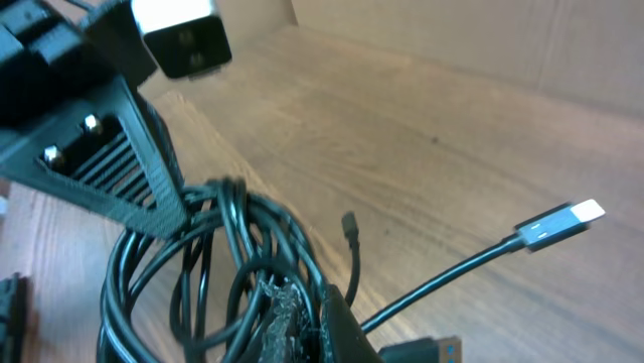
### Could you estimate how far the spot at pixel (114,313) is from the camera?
13.8 cm

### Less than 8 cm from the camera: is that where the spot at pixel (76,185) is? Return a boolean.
false

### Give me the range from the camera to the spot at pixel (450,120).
47.3 cm

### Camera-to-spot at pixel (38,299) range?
45.3 cm

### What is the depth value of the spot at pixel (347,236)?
37.9 cm

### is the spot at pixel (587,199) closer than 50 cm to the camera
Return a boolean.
true

